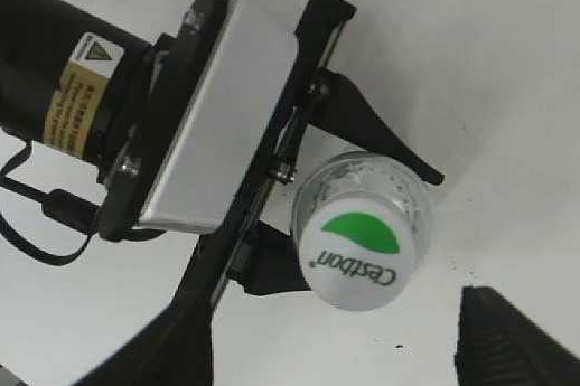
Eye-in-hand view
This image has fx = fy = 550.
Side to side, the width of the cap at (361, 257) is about 3.2 centimeters.
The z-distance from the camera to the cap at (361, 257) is 14.7 centimeters.
